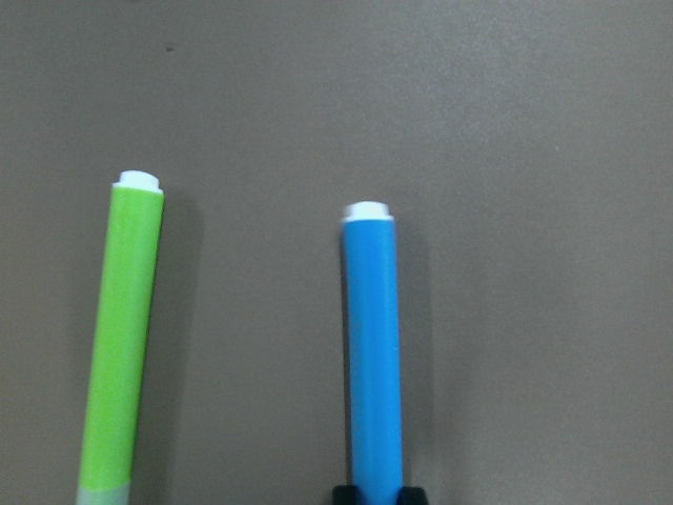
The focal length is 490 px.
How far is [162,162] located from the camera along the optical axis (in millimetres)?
161

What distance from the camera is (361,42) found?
0.162 m

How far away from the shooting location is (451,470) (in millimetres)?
156

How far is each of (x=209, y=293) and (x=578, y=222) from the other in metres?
0.123

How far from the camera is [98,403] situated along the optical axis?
0.481 feet

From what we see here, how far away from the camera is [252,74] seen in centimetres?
16.2

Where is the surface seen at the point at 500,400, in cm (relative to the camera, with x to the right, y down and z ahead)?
(5.3, 4.8, 15.7)

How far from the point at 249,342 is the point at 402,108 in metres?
0.092

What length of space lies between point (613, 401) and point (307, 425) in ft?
0.326

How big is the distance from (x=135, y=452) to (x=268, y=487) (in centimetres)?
4.5

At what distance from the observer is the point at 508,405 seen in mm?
157

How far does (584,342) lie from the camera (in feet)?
0.516

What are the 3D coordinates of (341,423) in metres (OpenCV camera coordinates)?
(0.001, 0.056, 0.157)

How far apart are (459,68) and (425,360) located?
0.318 ft

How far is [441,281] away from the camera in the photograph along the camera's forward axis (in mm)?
158

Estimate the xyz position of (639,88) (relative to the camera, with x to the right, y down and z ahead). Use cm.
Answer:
(10.1, -5.4, 16.0)

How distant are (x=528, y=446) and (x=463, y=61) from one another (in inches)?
5.03

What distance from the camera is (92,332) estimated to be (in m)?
0.159
